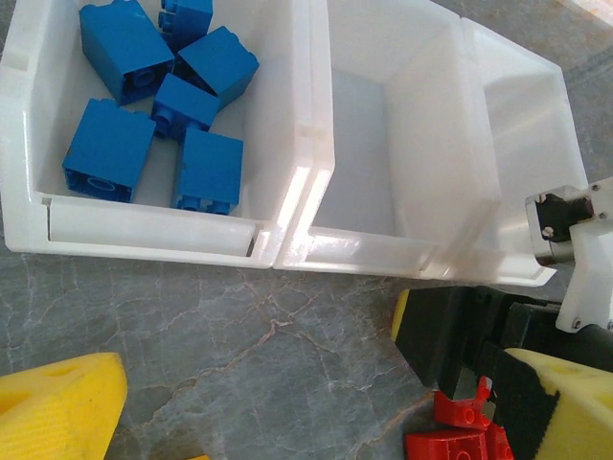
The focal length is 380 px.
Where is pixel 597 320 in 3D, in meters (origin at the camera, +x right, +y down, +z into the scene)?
(0.141, 0.043, 0.178)

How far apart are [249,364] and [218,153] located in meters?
0.120

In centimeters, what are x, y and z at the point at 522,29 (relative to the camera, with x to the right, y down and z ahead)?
(28.2, -25.8, 47.7)

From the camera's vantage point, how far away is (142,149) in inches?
7.30

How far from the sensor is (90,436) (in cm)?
8.2

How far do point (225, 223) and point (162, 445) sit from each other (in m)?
0.116

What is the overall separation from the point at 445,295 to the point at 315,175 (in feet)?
0.324

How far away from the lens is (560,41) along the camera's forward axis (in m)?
0.521

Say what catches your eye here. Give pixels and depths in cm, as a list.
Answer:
- blue legos (113, 142): 18.0 cm

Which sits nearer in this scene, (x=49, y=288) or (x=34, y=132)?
(x=34, y=132)

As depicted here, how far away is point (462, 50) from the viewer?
0.255 metres

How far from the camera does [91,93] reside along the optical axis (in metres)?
0.211

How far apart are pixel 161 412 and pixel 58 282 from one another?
0.083 m

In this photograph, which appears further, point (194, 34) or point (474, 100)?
point (474, 100)

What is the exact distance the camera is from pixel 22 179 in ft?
0.460

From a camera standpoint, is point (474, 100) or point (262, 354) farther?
point (474, 100)

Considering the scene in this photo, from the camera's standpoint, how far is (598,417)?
61 mm

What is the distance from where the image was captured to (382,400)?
25.0 centimetres
